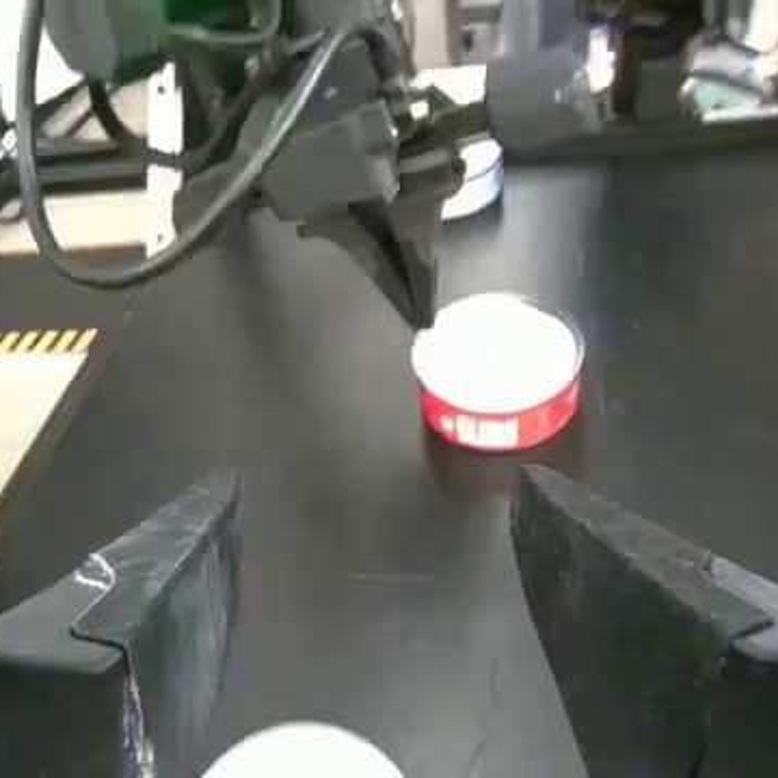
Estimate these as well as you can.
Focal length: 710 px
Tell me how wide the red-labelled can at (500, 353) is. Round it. 0.08 m.
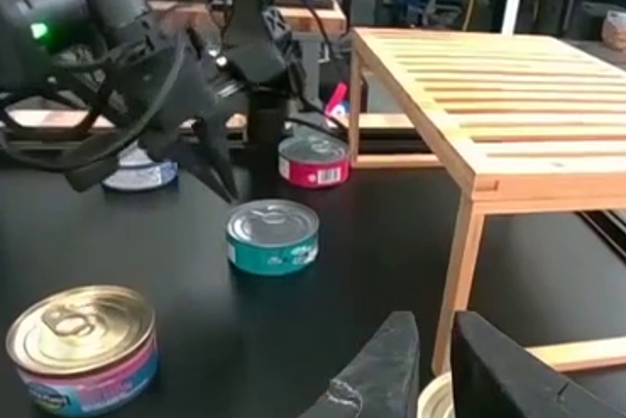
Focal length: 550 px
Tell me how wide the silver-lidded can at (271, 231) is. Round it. 0.08 m.
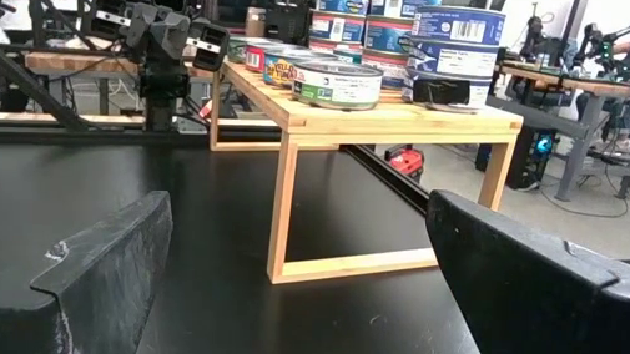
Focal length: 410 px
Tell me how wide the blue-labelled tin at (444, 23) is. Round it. 0.03 m.
